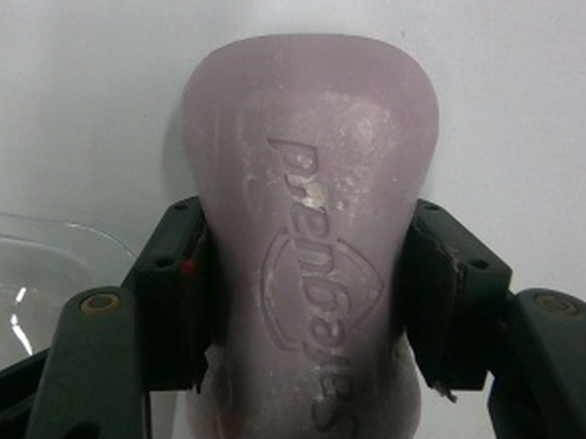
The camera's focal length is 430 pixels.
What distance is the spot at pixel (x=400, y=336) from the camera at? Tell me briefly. 82 millimeters, roughly.
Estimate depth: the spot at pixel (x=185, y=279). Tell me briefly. Around 69 millimeters.
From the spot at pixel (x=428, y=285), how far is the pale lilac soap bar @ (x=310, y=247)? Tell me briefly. Roughly 24 millimeters in a straight line.
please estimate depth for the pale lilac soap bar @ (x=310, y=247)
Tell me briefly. 70 millimeters, roughly.
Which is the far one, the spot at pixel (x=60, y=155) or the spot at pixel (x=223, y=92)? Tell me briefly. That's the spot at pixel (x=60, y=155).
